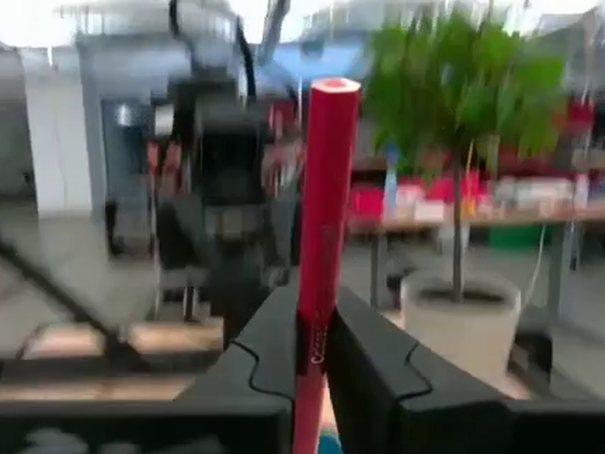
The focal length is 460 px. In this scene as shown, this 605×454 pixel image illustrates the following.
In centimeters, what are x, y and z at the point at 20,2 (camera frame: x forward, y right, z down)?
(424.1, -279.9, -223.2)

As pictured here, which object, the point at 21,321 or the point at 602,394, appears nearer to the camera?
the point at 602,394

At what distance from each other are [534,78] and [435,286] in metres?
0.260

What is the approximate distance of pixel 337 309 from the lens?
0.090 meters

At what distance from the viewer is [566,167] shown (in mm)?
3846

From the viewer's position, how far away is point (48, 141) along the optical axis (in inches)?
189.45

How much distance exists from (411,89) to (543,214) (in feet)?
7.523

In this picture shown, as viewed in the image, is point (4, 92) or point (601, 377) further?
point (4, 92)

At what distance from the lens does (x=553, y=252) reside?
299.8cm

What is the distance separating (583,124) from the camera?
408.2 cm

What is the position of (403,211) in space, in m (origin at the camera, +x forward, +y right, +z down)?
(2.432, 0.524, -0.081)

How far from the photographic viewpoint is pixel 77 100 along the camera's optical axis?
4.764 m

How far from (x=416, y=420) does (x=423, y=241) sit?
395.9 cm

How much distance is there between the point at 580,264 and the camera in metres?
4.158

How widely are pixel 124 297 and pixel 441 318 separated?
3.025m

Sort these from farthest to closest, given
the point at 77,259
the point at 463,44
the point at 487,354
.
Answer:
the point at 77,259 → the point at 487,354 → the point at 463,44

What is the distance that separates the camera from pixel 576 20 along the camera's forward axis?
171.57 inches

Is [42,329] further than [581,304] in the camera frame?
No

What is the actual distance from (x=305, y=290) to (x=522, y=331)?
672mm

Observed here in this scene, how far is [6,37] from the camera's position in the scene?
4547 mm

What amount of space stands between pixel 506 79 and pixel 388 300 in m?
2.613

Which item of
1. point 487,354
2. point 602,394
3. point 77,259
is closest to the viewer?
point 487,354

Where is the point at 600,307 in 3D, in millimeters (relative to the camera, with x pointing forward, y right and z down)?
(3223, 2005, 542)
